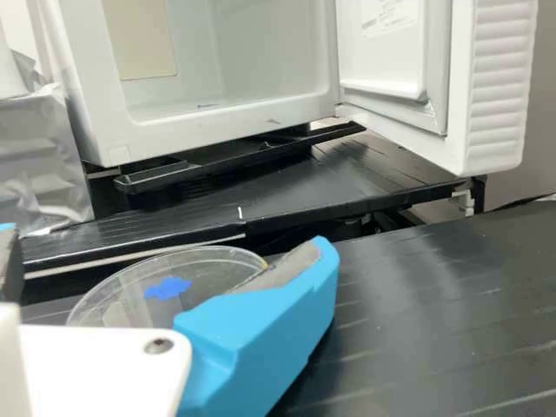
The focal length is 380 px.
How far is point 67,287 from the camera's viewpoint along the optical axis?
11.33 inches

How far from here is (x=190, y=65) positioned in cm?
66.6

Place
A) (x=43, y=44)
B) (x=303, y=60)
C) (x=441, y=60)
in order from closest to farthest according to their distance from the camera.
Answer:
1. (x=441, y=60)
2. (x=43, y=44)
3. (x=303, y=60)

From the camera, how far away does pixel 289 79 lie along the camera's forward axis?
0.557m

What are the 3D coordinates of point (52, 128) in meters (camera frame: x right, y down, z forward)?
(-0.187, -0.066, 0.314)

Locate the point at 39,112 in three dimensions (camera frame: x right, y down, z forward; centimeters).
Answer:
(-19.4, -7.7, 30.7)

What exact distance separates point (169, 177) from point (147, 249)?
84 millimetres

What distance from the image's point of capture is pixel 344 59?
468 millimetres

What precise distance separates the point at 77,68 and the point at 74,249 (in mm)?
154

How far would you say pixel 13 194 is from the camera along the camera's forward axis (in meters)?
0.316

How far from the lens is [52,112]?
0.310 meters

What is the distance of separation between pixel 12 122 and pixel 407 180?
1.081ft

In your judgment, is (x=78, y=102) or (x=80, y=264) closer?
(x=80, y=264)

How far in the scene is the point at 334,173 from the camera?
385 millimetres

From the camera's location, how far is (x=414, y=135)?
31.0cm

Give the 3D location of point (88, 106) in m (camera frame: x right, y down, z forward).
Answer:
(-0.168, -0.089, 0.333)

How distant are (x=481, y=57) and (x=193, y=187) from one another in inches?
11.08

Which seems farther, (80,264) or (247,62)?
(247,62)

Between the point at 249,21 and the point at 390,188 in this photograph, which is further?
the point at 249,21

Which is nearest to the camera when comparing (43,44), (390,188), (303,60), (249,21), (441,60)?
(441,60)

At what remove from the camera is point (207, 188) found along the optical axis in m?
0.391

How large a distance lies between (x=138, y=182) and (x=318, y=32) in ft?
1.026

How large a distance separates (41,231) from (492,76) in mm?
363
